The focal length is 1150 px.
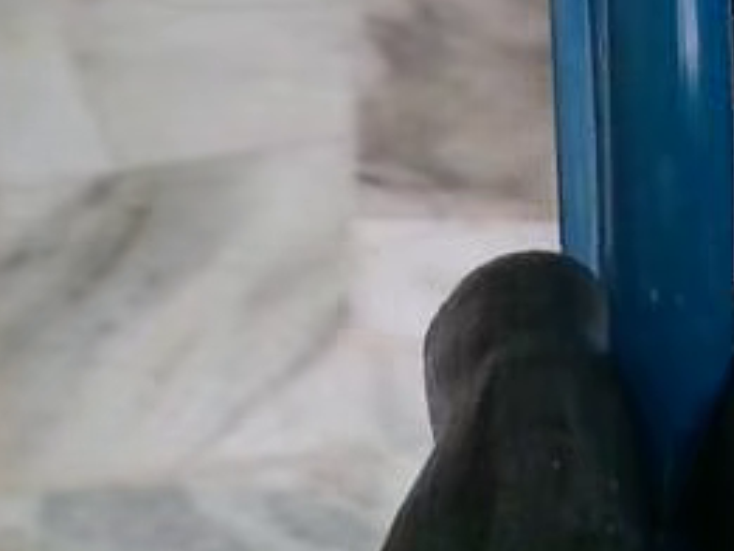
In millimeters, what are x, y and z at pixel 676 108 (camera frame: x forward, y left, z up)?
(73, -20, 11)

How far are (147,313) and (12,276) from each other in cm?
13.1

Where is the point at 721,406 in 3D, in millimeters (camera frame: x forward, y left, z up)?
(75, -24, -9)

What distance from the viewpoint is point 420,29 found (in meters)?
1.05

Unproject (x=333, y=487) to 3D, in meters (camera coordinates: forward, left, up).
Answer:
(0.846, 0.021, -0.151)

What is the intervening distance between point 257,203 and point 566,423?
0.93 m

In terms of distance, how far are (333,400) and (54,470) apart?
8.34 inches

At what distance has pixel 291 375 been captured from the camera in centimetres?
89.8

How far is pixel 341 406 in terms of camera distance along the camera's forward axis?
875mm

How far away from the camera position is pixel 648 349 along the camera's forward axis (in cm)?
7.5

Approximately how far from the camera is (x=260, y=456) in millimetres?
870

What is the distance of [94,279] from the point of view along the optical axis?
98.6 cm

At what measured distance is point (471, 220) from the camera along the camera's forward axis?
3.053 ft

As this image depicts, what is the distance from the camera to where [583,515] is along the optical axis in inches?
2.47

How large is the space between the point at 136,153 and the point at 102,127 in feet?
0.17

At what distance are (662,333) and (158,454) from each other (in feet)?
2.77

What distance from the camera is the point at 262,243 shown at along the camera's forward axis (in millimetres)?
966
